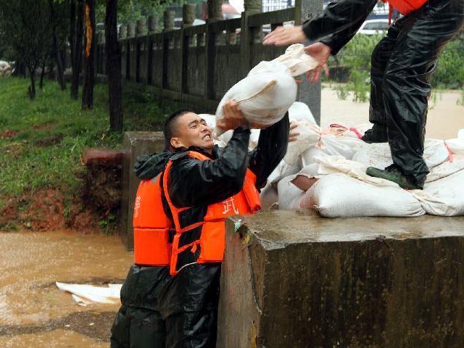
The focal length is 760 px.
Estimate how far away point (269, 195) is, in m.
4.902
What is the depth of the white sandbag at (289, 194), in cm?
451.6
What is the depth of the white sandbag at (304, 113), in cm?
539.1
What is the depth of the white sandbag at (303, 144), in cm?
466.0
